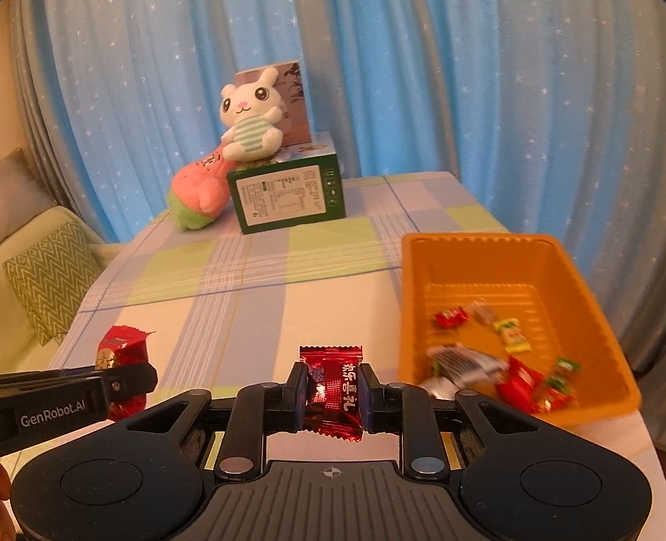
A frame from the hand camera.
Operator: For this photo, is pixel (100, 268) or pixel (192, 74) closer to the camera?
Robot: pixel (192, 74)
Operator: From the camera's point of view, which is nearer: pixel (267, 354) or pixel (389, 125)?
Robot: pixel (267, 354)
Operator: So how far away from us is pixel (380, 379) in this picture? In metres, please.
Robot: approx. 0.318 meters
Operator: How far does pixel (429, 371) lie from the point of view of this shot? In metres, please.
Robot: approx. 0.284 meters
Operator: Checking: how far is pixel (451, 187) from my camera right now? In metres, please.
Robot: approx. 0.689 meters
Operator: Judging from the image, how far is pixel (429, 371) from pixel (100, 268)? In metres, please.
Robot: approx. 1.411 meters
